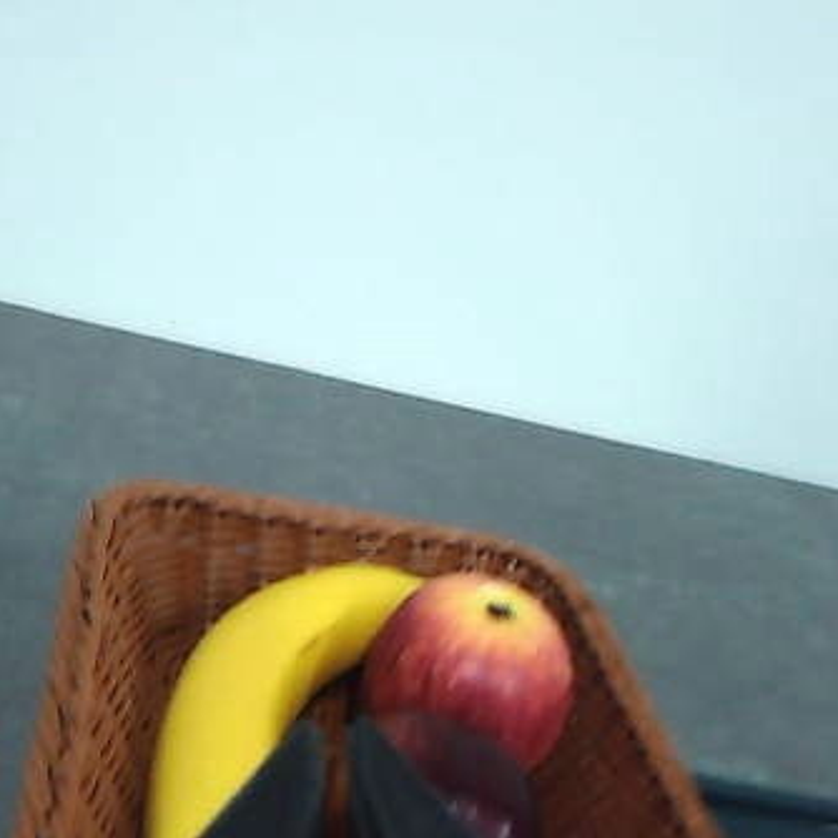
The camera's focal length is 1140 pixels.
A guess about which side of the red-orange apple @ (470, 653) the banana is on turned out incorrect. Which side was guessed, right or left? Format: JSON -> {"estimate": "right"}
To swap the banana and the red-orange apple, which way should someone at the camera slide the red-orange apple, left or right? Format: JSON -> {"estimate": "left"}
